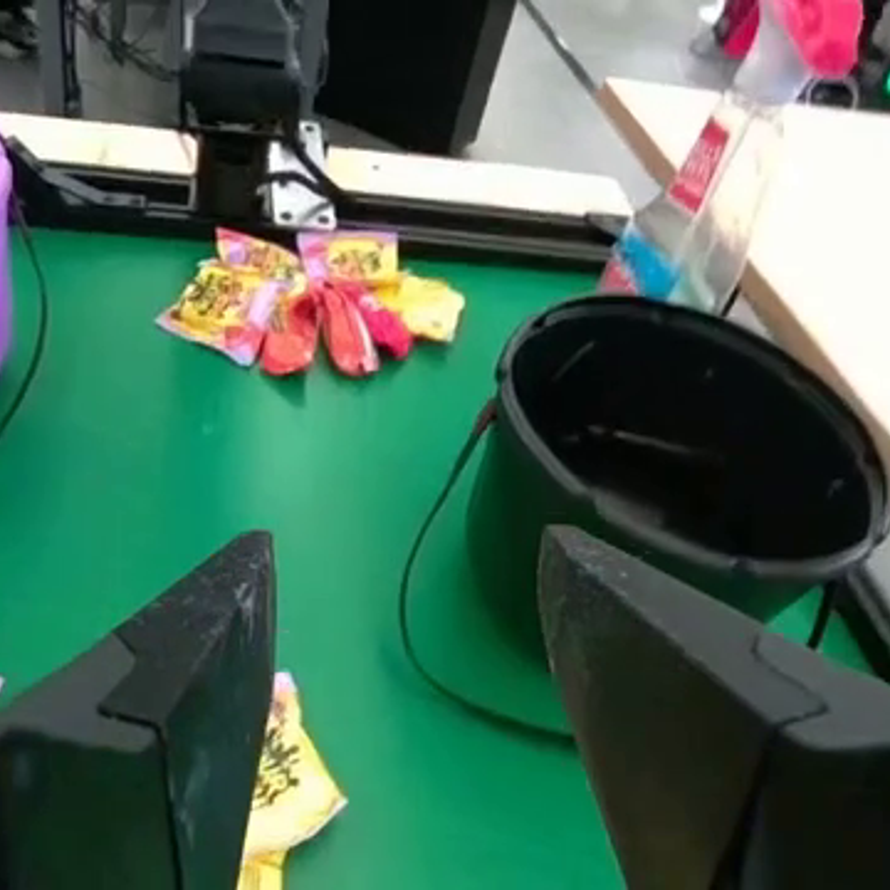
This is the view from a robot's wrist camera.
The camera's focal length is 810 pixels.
Relative to my fingertips, how far to the side is the black bucket @ (678,443) in cm? Just the number. Use signs: + is right. Answer: 18.9
how far ahead along the gripper direction is the red packet @ (347,337)
Give it in cm. Just the number. Answer: 44.3
fingertips to the black bucket @ (678,443), forward component along the gripper's axis only in cm? Just the number. Answer: 33.1
